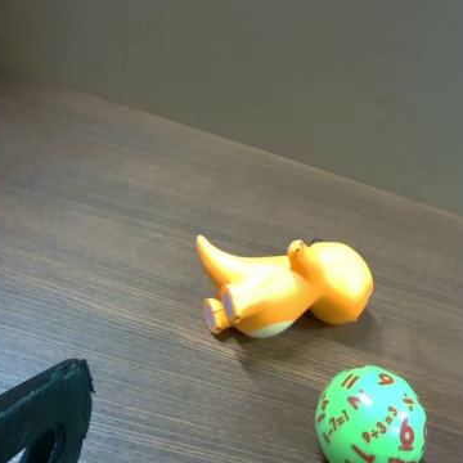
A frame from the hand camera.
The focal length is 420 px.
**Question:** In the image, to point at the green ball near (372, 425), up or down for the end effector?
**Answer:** down

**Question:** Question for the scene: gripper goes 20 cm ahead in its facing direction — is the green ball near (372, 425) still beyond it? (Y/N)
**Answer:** N

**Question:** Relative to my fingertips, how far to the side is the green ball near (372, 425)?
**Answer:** 4.2 cm right

